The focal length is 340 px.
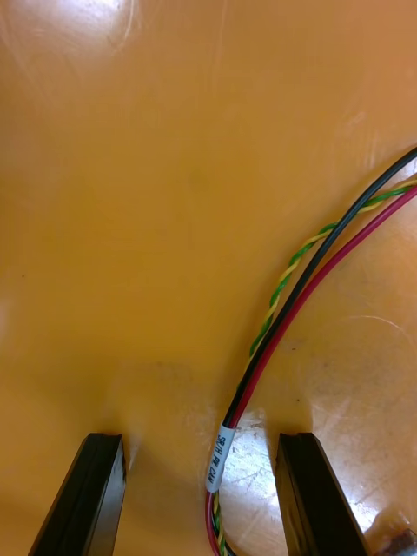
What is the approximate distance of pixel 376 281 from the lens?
0.279 feet

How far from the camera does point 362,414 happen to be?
0.313 ft

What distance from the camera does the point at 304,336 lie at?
90mm

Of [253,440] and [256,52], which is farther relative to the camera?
[253,440]

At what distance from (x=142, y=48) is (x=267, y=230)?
48 millimetres

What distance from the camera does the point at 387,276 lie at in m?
0.08

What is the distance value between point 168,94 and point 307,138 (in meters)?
0.03

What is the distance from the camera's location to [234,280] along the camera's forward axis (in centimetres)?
8.6

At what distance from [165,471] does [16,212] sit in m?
0.09

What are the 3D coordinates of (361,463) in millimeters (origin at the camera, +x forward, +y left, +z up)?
(100, -47, -55)

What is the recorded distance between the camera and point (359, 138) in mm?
76

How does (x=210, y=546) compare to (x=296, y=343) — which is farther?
(x=210, y=546)

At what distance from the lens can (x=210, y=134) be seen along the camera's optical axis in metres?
0.08

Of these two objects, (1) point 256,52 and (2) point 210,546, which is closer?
(1) point 256,52

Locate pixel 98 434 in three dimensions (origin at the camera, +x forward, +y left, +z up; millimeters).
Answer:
(98, 30, -45)

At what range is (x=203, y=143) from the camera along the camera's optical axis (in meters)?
0.08

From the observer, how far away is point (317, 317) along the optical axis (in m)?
0.09

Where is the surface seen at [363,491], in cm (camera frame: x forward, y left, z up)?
(10.3, -4.9, -6.5)

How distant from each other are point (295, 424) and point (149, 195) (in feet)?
0.24

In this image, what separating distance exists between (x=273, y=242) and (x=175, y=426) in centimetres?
5.9
